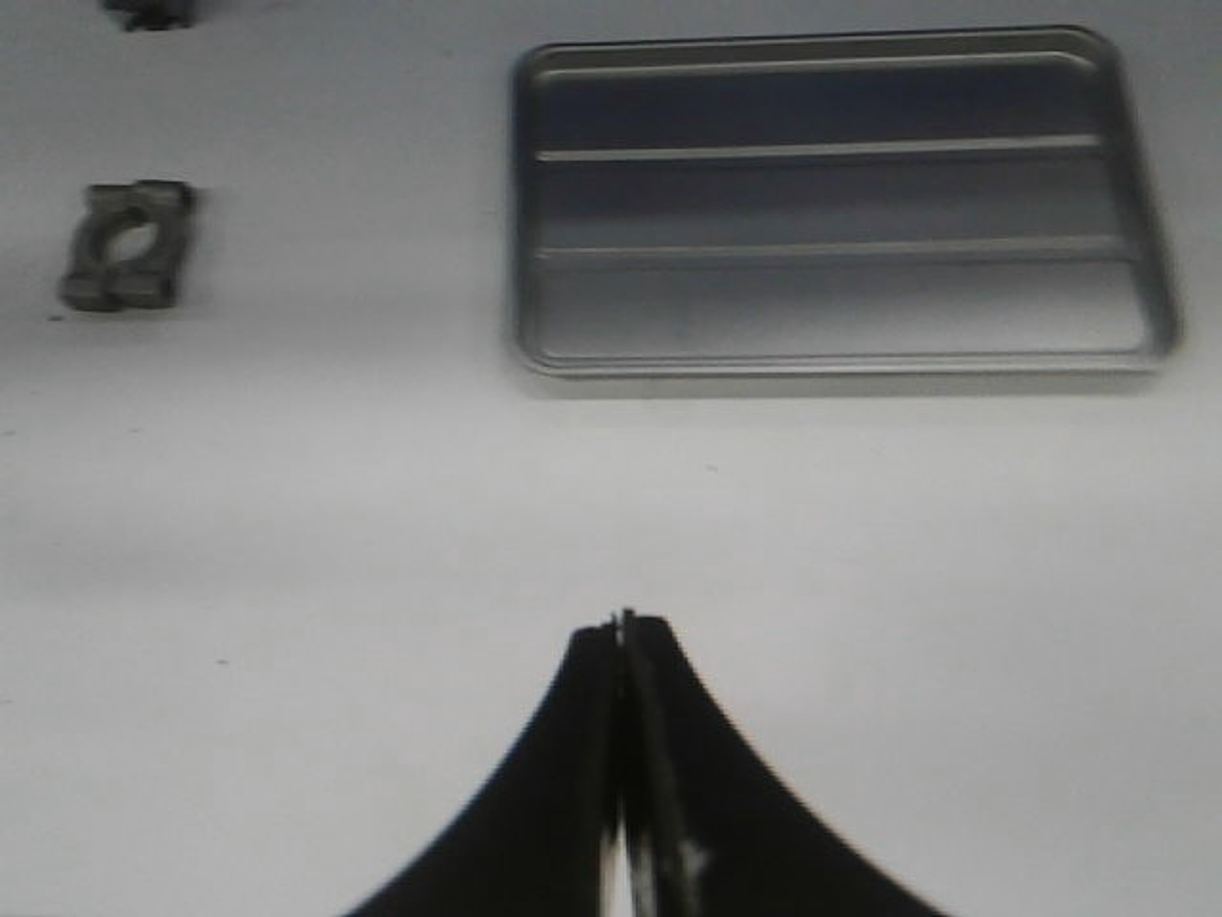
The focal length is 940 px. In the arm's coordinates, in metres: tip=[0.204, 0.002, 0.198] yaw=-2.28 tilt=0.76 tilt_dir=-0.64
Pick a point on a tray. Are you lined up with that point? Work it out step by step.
Tray: at (919, 201)
Where the gripper would land, going straight down: (672, 780)
Gap right in the picture ≈ 0.102 m
Gap up in the picture ≈ 0.205 m
Picture right, in the arm's axes = (cos(yaw), sin(yaw)) = (cos(-2.28), sin(-2.28)) = (-0.651, -0.759)
Picture up, in the arm's axes = (-sin(yaw), cos(yaw)) = (0.759, -0.651)
Move = gap right × picture right + gap up × picture up = 0.102 × (-0.651, -0.759) + 0.205 × (0.759, -0.651) = (0.089, -0.211) m
Goal = tip + move = (0.204, 0.002) + (0.089, -0.211) = (0.293, -0.209) m
Distance to move = √(0.089² + (-0.211)²) = 0.229 m
Lined up (within 0.02 m)? 0.229 ≥ 0.02, so no
